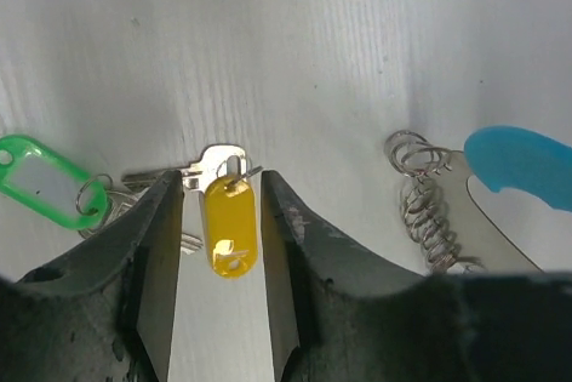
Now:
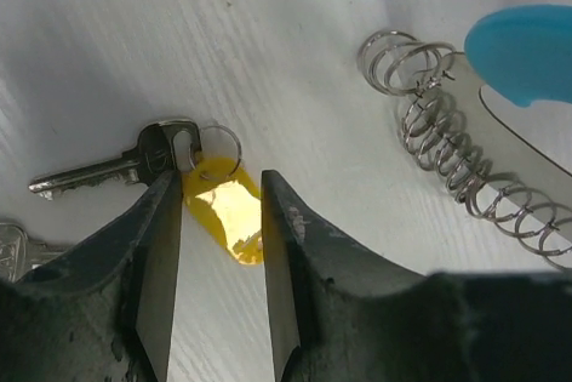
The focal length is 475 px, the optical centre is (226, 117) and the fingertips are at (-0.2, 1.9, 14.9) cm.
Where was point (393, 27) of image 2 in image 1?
[412, 130]
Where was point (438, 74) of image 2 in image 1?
[439, 165]
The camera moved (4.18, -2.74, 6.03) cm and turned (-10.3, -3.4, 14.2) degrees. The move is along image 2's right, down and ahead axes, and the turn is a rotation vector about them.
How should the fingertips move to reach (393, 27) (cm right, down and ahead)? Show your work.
Same point in image 1: (412, 130)
Lens distortion: small
Corrected for the turn = (412, 130) rotated by (10.3, 3.4, -14.2) degrees = (436, -8)
Parallax in x = 436 - 393 = 43 px
Pixels from centre = 436 - 226 = 210 px
Depth = (focal length * move right - pixels from centre * move ahead) / parallax = (475 * 4.18 - 210 * 6.03) / 43 = (1985.5 - 1266.3) / 43 = 719.2 / 43 = 16.7 cm
Right of the camera = (x - centre x) * depth / focal length = (393 - 226) * 16.7 / 475 = 5.9 cm
Down from the camera = (y - centre y) * depth / focal length = (27 - 117) * 16.7 / 475 = -3.2 cm
From the fingertips = (right, down, depth) - fingertips = (5.9, -3.2, 16.7) - (-0.2, 1.9, 14.9) = (6.1, -5.1, 1.8) cm
Between the fingers? no
